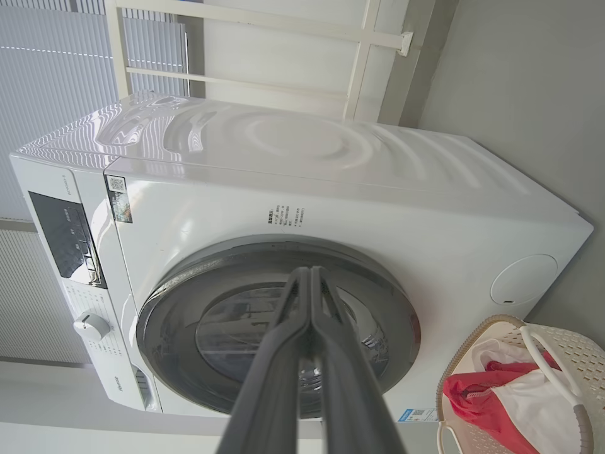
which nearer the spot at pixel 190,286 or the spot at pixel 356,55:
the spot at pixel 190,286
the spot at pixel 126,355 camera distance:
23 inches
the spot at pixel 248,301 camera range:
20 inches
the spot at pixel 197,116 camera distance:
25 inches
